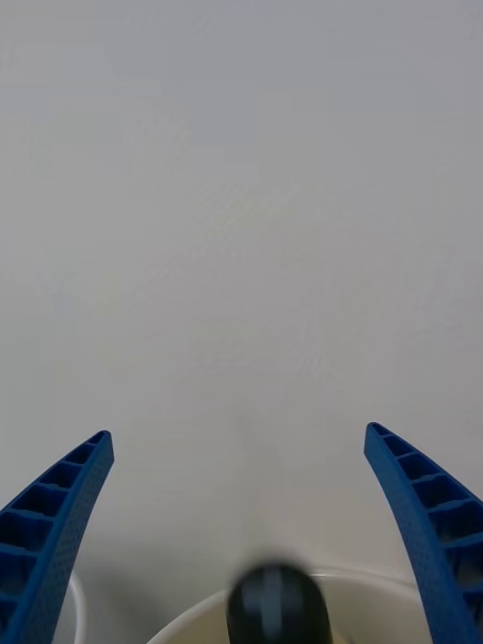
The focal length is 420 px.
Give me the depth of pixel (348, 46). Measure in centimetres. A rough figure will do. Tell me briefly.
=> The range from the camera to pixel (348, 46) is 24 cm.
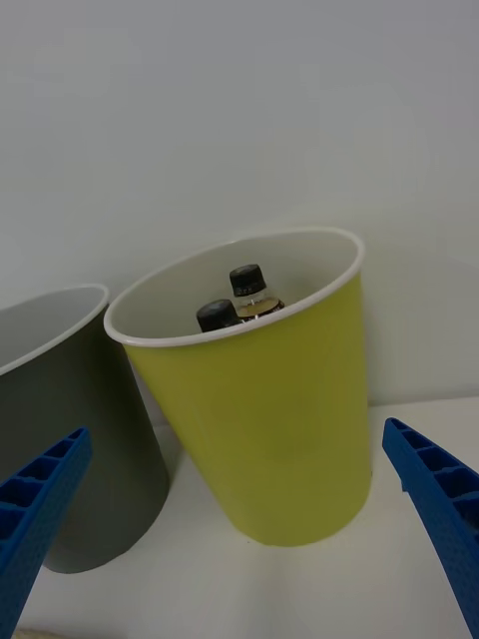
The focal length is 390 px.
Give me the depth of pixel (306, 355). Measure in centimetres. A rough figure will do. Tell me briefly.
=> The range from the camera to pixel (306, 355) is 24 cm.
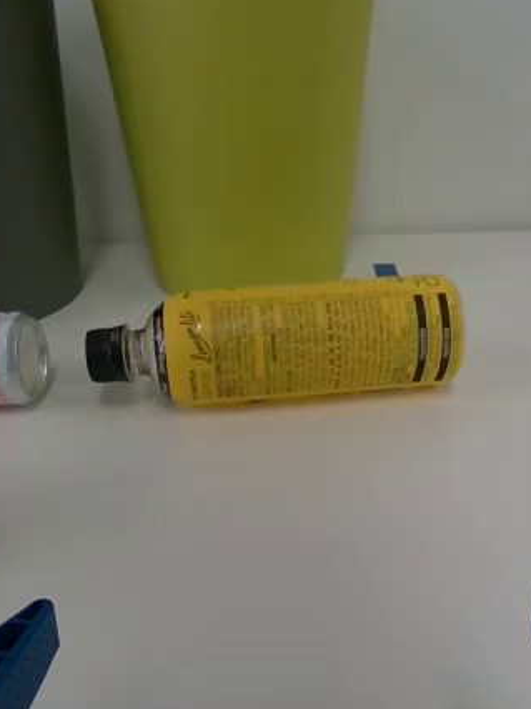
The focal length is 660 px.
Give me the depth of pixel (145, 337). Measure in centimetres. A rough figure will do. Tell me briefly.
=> The range from the camera to pixel (145, 337) is 36 cm.
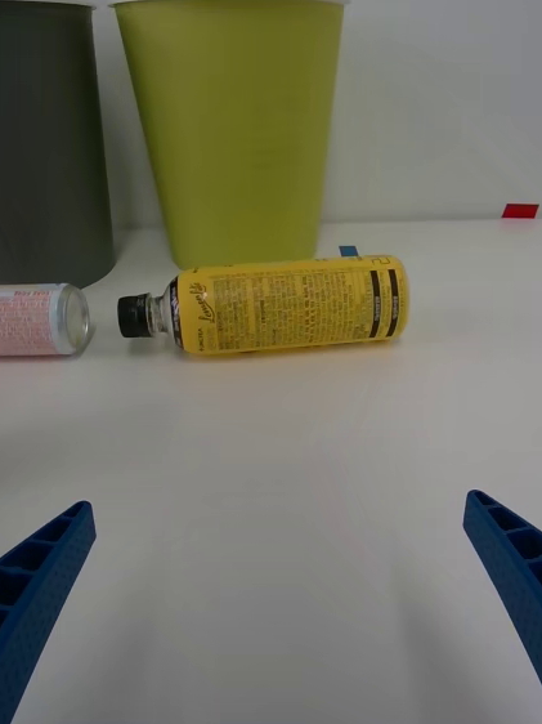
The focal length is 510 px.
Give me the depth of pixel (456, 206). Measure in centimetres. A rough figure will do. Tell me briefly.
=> The range from the camera to pixel (456, 206) is 64 cm.
